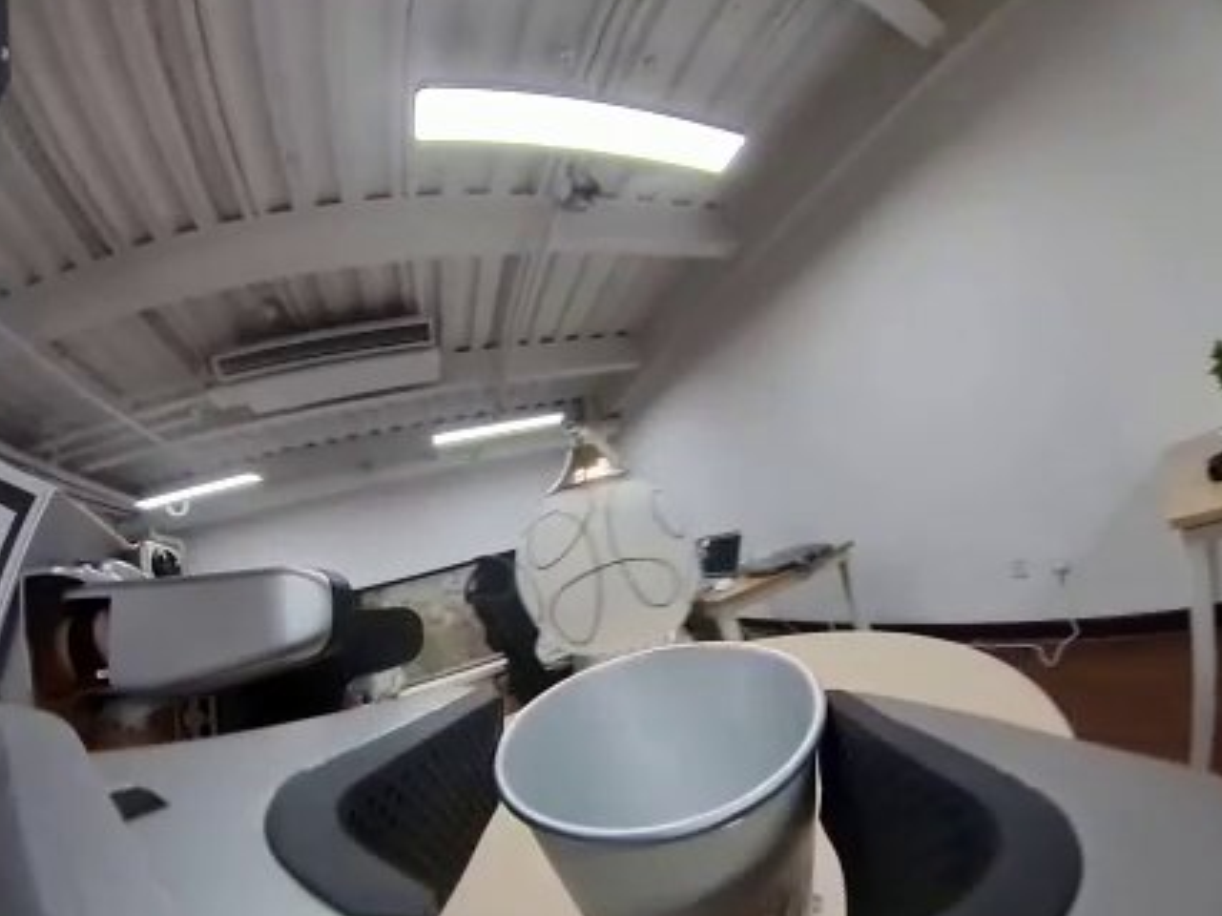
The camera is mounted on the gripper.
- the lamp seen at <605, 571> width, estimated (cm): 11.4
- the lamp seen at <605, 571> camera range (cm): 25.5
